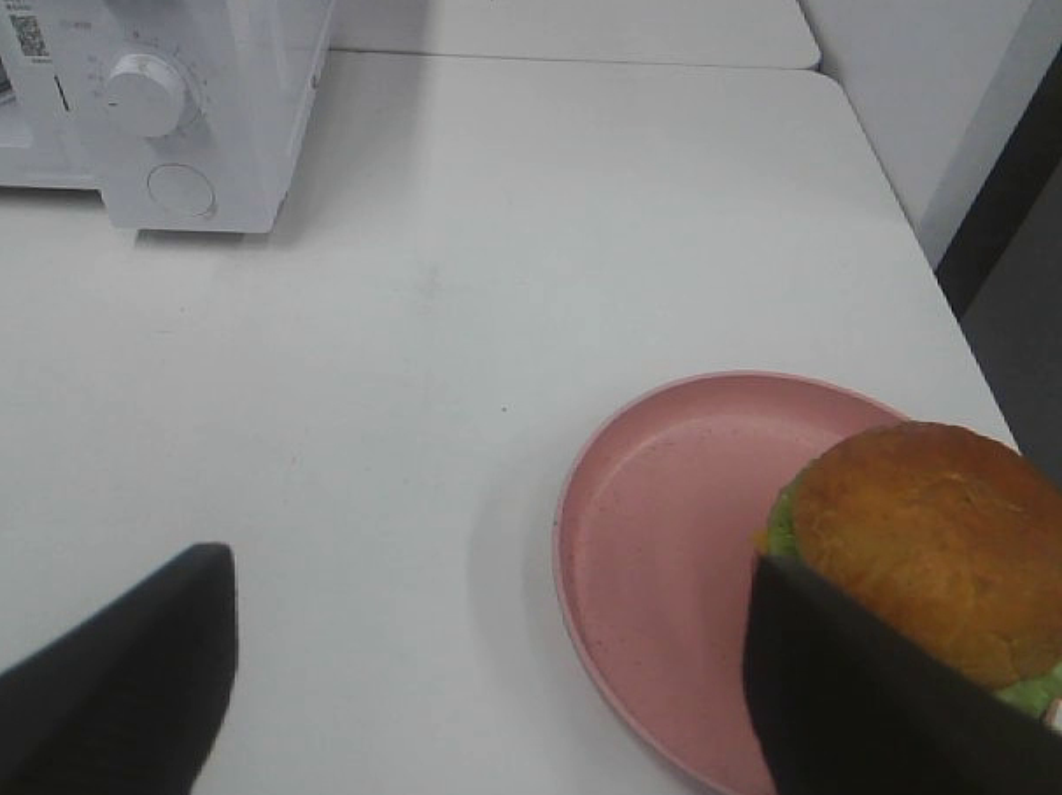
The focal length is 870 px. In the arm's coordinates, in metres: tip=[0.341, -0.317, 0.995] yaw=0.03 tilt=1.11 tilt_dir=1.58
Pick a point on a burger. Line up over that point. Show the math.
Burger: at (931, 547)
Spot straight below the gripper: below the picture
Error right in the picture ≈ 0.155 m
Error up in the picture ≈ 0.101 m
Picture right, in the arm's axes = (cos(yaw), sin(yaw)) = (cos(0.03), sin(0.03)) = (1.000, 0.030)
Picture up, in the arm's axes = (-sin(yaw), cos(yaw)) = (-0.030, 1.000)
Move = error right · picture right + error up · picture up = 0.155 · (1.000, 0.030) + 0.101 · (-0.030, 1.000) = (0.152, 0.106) m
New position = tip + move = (0.341, -0.317) + (0.152, 0.106) = (0.493, -0.211) m
Distance to move = √(0.152² + 0.106²) = 0.185 m
Already lined up (within 0.02 m)? 0.185 ≥ 0.02, so no
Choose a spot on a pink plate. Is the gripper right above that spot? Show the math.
Pink plate: at (677, 555)
Spot straight below the gripper: below the picture
Error right in the picture ≈ 0.095 m
Error up in the picture ≈ 0.151 m
Picture right, in the arm's axes = (cos(yaw), sin(yaw)) = (cos(0.03), sin(0.03)) = (1.000, 0.030)
Picture up, in the arm's axes = (-sin(yaw), cos(yaw)) = (-0.030, 1.000)
Move = error right · picture right + error up · picture up = 0.095 · (1.000, 0.030) + 0.151 · (-0.030, 1.000) = (0.090, 0.154) m
New position = tip + move = (0.341, -0.317) + (0.090, 0.154) = (0.431, -0.163) m
Distance to move = √(0.090² + 0.154²) = 0.178 m
Lined up (within 0.02 m)? 0.178 ≥ 0.02, so no
